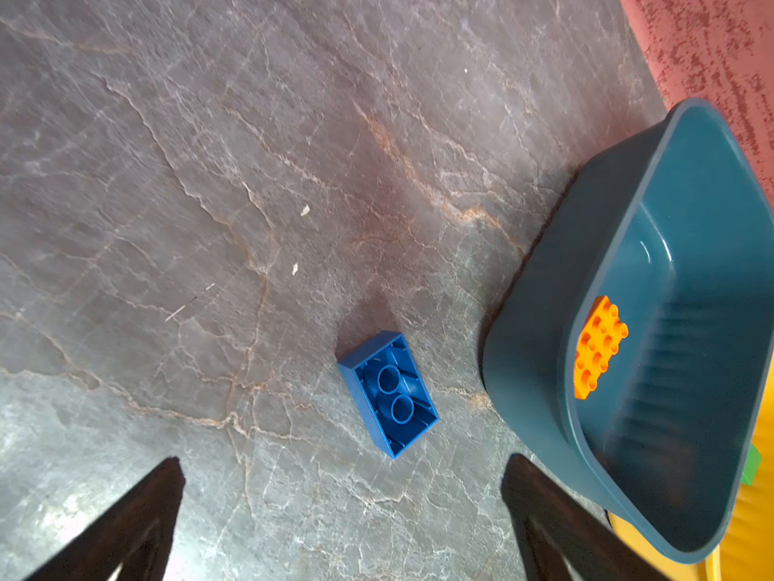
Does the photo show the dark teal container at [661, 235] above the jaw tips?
Yes.
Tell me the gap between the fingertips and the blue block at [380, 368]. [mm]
69 millimeters.
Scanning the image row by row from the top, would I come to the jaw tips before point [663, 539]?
Yes.
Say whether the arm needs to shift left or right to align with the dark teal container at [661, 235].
Right.
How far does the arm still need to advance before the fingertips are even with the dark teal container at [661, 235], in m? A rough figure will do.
0.21 meters.
